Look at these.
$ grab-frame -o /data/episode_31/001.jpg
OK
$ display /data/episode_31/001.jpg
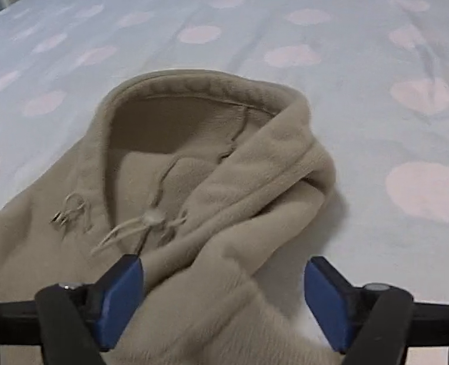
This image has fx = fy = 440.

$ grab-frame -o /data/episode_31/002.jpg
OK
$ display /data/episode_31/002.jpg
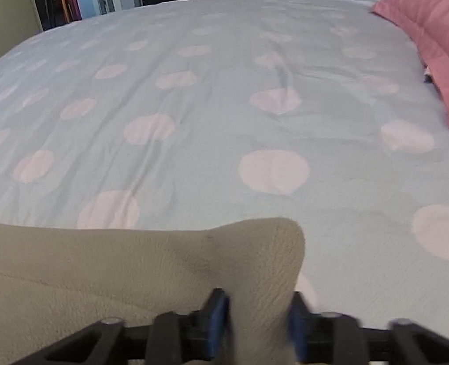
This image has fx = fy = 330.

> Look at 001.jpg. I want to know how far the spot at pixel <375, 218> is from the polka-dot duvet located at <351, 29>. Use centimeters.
35.8
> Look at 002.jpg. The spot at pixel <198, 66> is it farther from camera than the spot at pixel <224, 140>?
Yes
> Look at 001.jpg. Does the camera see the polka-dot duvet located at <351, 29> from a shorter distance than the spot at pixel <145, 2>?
Yes
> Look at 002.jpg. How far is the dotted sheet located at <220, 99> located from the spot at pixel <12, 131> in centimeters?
37.5
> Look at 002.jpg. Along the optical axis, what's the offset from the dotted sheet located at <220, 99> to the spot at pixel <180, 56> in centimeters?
15.6
